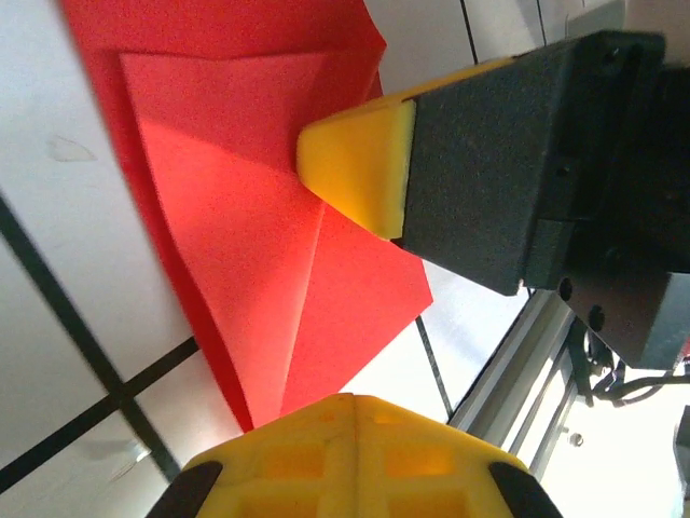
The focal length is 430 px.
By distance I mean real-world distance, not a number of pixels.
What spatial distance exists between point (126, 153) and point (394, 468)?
0.084 meters

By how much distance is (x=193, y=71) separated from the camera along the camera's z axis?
0.103 metres

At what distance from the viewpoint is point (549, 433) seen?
0.271m

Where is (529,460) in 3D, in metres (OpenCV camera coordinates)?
(0.110, 0.117, 0.249)

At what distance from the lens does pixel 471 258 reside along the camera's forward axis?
0.106 m

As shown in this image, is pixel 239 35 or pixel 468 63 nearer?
pixel 239 35

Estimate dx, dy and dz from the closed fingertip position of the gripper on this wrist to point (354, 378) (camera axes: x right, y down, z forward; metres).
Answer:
(0.002, 0.005, 0.050)

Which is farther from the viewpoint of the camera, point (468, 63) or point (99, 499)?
point (468, 63)

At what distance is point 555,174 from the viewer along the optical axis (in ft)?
0.337

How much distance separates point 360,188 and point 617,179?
6.2 cm

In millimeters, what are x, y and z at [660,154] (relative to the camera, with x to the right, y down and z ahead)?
(67, -23, 90)

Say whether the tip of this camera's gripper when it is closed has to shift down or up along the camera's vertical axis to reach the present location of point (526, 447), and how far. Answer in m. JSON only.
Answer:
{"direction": "down", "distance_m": 0.074}

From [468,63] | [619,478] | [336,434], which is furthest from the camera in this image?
[619,478]

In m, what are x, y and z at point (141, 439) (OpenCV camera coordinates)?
(-0.045, 0.040, 0.096)

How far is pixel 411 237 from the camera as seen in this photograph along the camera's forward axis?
10.5cm

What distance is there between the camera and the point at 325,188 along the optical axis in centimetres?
11.7

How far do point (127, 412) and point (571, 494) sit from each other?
0.319 metres

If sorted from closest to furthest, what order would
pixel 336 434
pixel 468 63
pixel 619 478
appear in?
pixel 336 434 < pixel 468 63 < pixel 619 478

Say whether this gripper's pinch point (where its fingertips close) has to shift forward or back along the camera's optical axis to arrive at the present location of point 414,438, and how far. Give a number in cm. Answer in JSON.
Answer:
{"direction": "back", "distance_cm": 2.2}

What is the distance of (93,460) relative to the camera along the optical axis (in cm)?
8.9

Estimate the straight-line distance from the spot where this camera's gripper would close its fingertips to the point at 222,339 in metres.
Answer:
0.038

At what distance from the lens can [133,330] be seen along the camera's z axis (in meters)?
0.095

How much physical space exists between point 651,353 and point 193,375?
0.340 ft

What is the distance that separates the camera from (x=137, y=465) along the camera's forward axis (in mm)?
95

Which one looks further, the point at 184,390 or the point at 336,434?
the point at 184,390

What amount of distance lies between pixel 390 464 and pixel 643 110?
0.092 m

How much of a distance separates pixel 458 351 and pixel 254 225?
119 mm
